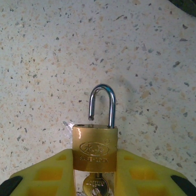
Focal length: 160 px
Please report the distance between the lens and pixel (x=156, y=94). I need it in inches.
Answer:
3.8 inches
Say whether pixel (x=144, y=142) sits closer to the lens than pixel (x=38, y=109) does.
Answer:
yes
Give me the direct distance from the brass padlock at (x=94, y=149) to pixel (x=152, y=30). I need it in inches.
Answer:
3.1 inches
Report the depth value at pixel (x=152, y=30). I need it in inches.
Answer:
3.9 inches
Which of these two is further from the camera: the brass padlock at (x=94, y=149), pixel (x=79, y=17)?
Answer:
pixel (x=79, y=17)
